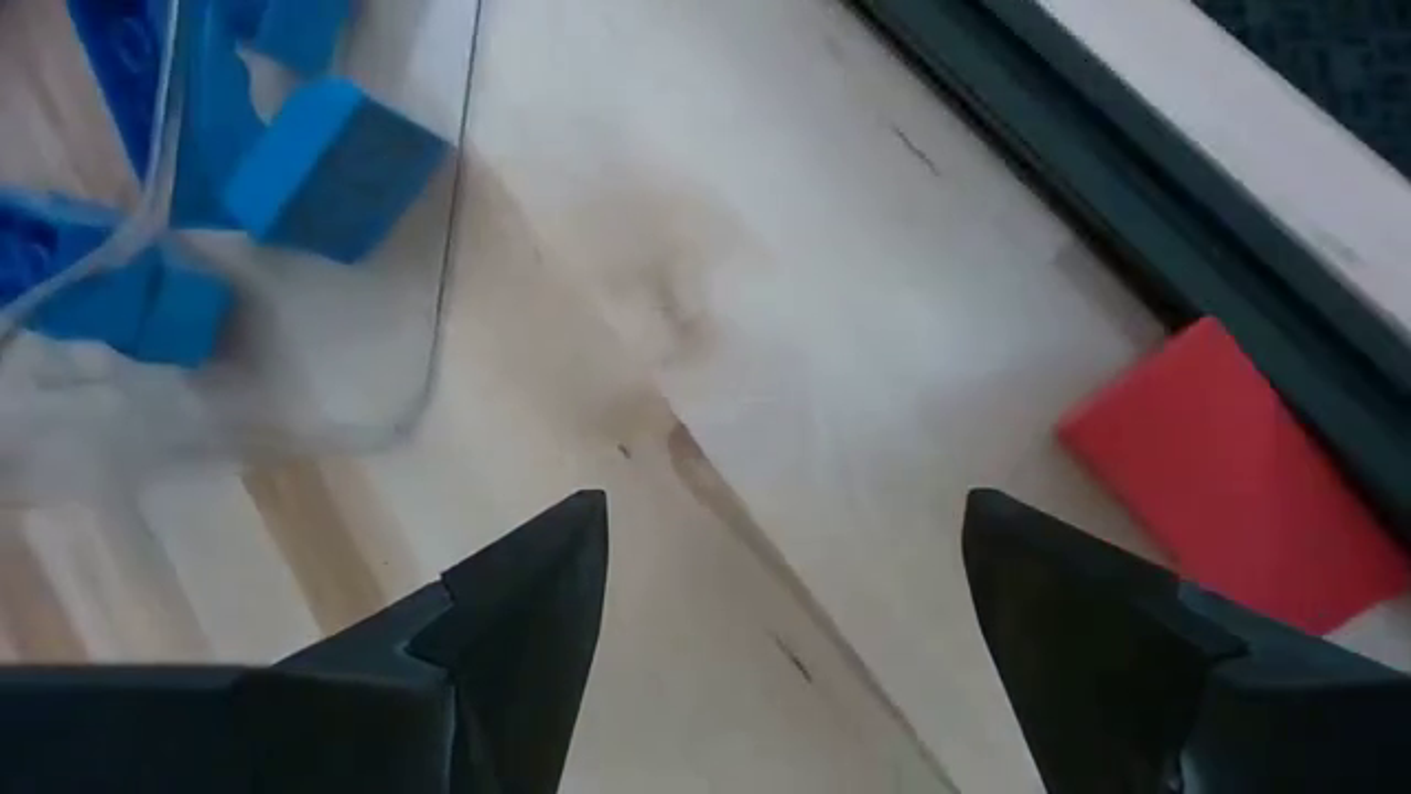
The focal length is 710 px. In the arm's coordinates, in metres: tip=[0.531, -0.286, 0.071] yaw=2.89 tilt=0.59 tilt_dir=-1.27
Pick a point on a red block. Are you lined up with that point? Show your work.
Red block: at (1213, 473)
Where the gripper would land: (847, 513)
Offset right in the image ~ 0.068 m
Offset up in the image ~ 0.007 m
Image right, in the arm's axes = (cos(yaw), sin(yaw)) = (cos(2.89), sin(2.89)) = (-0.969, 0.249)
Image up, in the arm's axes = (-sin(yaw), cos(yaw)) = (-0.249, -0.969)
Move = offset right * image right + offset up * image up = 0.068 * (-0.969, 0.249) + 0.007 * (-0.249, -0.969) = (-0.068, 0.010) m
New position = tip + move = (0.531, -0.286) + (-0.068, 0.010) = (0.463, -0.276) m
Length of the move = sqrt((-0.068)**2 + 0.010**2) = 0.069 m
Lined up (within 0.02 m)? 0.069 >= 0.02, so no
